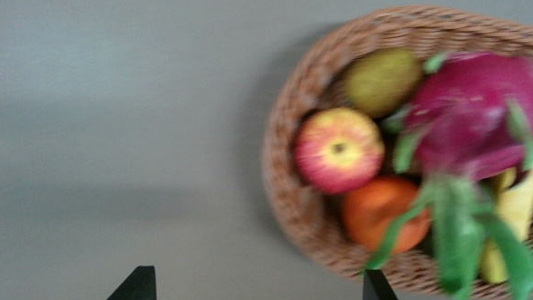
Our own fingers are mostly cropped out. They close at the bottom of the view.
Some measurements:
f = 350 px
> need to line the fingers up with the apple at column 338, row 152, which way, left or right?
right
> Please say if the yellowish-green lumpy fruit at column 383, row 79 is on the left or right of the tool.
right
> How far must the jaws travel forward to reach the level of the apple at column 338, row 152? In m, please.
0.122
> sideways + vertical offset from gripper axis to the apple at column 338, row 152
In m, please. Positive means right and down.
0.055, -0.055
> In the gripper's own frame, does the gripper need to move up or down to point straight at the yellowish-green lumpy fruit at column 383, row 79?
up
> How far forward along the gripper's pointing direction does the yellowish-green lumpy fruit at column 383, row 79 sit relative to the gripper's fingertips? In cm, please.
12.8
